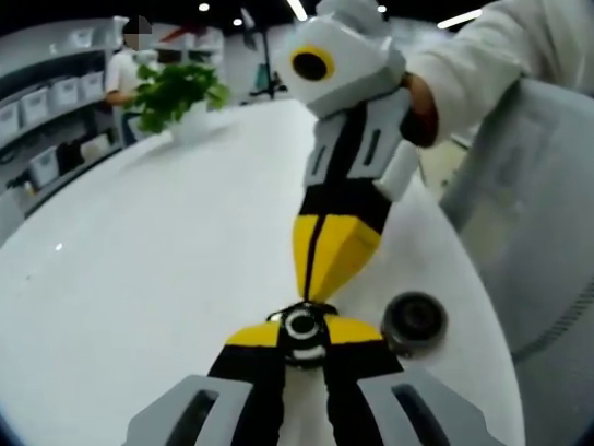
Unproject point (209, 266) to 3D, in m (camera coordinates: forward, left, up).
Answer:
(0.198, 0.079, -0.040)

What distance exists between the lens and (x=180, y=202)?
1.020ft

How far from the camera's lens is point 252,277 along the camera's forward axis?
18.4 centimetres

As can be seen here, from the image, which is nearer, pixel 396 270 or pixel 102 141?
pixel 396 270

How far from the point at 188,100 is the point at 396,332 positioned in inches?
28.92

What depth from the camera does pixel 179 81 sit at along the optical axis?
0.53 m

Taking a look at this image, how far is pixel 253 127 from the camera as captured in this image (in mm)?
724

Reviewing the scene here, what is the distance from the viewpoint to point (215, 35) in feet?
10.36

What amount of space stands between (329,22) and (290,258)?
0.587 feet

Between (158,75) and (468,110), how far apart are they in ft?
2.61

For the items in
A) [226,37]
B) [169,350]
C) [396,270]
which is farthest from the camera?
[226,37]

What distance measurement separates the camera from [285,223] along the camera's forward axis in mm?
242

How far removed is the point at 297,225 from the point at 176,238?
0.549 feet

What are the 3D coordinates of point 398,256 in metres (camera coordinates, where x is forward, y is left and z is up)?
(0.187, -0.088, -0.029)

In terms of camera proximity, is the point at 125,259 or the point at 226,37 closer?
the point at 125,259

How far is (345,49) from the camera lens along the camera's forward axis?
101 millimetres

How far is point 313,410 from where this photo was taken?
0.311 ft
